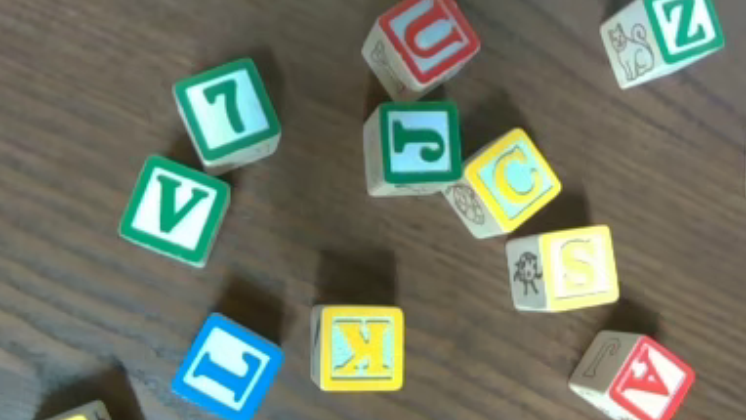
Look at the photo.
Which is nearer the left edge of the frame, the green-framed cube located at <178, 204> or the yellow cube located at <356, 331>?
the green-framed cube

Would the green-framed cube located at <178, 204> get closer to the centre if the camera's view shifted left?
yes

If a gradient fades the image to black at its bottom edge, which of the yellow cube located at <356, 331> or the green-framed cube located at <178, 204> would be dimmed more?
the yellow cube

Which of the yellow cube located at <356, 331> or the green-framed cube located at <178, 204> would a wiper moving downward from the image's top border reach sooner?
the green-framed cube

